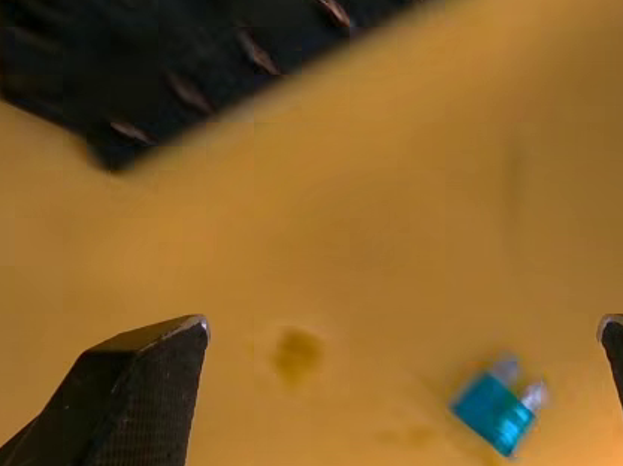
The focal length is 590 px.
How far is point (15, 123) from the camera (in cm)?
11.3
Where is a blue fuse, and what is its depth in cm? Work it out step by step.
Position in the image: (495, 407)
Opposite edges: (474, 378), (531, 427)
Size in pixels = sqrt((531 - 474)^2 + (427 - 378)^2) = 75 px
Actual size ≈ 1.8 cm
Distance = focal length * actual size / size in pixels = 590 * 1.8 / 75 = 14.2 cm
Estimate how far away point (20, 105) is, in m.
0.11
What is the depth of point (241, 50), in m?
0.12
